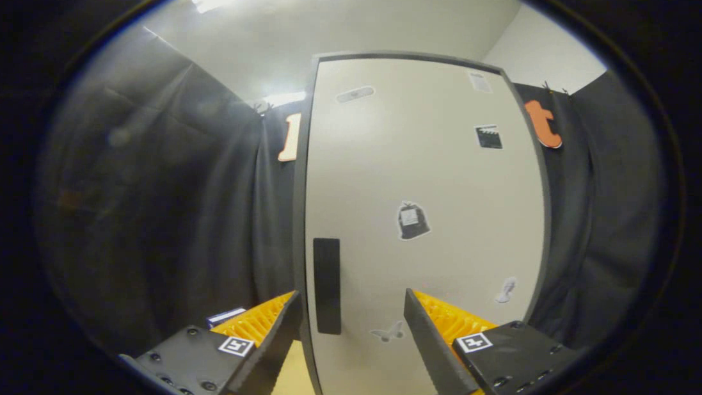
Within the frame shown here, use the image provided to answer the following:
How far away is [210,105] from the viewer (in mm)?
694

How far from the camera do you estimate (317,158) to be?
0.912 feet

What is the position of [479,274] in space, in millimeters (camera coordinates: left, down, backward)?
(-172, 115, -225)

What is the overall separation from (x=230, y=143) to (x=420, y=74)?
859 millimetres

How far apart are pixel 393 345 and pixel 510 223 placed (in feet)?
0.85

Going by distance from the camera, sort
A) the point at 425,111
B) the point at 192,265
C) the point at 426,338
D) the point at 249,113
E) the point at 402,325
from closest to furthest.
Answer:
the point at 426,338 → the point at 402,325 → the point at 425,111 → the point at 192,265 → the point at 249,113

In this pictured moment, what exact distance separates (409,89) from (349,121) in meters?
0.12

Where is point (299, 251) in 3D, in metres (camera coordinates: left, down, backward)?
(0.066, 0.079, -0.257)

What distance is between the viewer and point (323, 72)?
1.030 feet

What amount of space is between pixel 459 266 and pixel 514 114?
314 mm

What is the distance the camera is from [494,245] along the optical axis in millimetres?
229

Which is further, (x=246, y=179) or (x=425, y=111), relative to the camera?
(x=246, y=179)

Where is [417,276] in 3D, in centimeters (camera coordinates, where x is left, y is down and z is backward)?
(-8.3, 11.3, -23.5)

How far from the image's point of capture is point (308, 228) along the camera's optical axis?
261 mm

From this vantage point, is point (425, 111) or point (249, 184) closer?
point (425, 111)

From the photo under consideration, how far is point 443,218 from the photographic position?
244mm

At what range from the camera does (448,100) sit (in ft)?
0.90

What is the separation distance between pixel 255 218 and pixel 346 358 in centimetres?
74.6

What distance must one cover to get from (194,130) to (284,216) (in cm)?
57.2

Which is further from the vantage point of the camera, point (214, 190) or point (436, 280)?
point (214, 190)

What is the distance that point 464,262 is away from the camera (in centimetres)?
23.1

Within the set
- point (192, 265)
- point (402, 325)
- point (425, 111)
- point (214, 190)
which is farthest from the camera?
point (214, 190)

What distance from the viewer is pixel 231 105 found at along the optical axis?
2.730 feet
